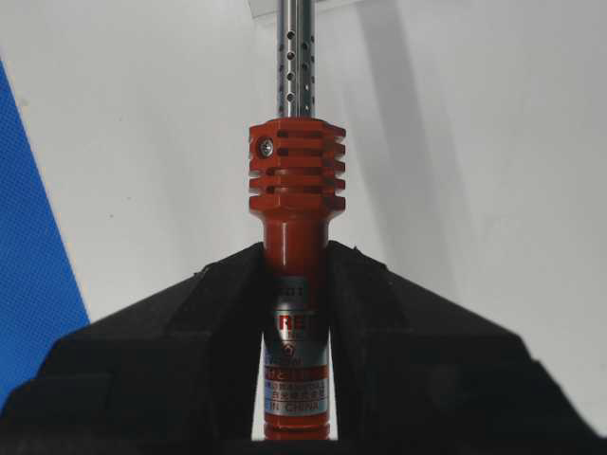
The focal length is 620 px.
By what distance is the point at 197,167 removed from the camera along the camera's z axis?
0.209 m

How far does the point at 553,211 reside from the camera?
211 millimetres

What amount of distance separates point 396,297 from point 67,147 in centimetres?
14.8

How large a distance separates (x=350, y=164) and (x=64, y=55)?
101 millimetres

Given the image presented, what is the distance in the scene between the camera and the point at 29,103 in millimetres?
207

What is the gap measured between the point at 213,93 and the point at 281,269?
8.4cm

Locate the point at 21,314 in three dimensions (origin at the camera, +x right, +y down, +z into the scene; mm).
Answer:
(-104, 29, 230)

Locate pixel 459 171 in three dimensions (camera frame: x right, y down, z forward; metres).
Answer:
(0.054, -0.022, 0.208)

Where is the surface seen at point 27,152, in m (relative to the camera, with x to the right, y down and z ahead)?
(-0.095, -0.029, 0.215)

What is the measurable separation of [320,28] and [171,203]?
7.7 cm

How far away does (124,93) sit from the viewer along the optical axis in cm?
20.5

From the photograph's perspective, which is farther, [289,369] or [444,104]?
[444,104]

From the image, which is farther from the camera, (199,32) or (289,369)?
(199,32)

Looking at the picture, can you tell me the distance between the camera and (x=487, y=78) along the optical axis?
20.3 cm

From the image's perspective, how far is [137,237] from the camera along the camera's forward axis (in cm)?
21.5

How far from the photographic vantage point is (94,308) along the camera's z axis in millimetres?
222

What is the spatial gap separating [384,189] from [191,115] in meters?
0.070

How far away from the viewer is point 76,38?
0.202 metres

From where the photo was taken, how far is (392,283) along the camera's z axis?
11.2 cm

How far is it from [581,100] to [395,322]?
0.490 ft

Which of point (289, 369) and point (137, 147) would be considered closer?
point (289, 369)
